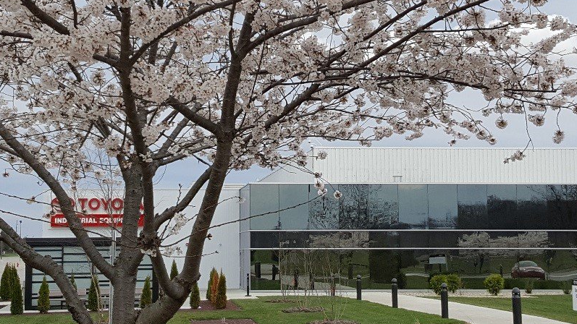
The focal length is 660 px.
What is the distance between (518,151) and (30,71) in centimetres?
400

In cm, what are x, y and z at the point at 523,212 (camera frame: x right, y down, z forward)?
(966, 207, 2731)

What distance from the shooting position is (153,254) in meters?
3.45

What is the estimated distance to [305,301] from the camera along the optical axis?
18.0 meters

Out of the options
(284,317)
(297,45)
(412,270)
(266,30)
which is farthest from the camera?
(412,270)

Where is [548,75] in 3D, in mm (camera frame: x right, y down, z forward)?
(1753, -584, 4474)

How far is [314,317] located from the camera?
652 inches

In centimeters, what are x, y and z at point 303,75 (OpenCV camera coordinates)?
(10, -55, 419)

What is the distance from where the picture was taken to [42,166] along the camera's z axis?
13.7 feet

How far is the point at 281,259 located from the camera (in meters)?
25.4

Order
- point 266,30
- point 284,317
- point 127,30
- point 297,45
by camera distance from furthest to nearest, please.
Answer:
point 284,317 → point 297,45 → point 266,30 → point 127,30

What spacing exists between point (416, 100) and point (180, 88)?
185 centimetres

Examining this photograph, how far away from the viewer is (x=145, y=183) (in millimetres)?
3355

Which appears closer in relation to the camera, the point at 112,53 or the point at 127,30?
the point at 127,30

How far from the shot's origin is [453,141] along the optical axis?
19.6 feet

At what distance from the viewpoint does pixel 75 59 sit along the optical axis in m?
3.35

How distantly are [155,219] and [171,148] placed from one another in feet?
2.73

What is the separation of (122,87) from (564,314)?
17321mm

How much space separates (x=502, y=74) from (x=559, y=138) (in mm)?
1262

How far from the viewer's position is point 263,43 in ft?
13.4

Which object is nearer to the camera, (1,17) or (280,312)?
(1,17)

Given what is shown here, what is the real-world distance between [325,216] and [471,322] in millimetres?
11854
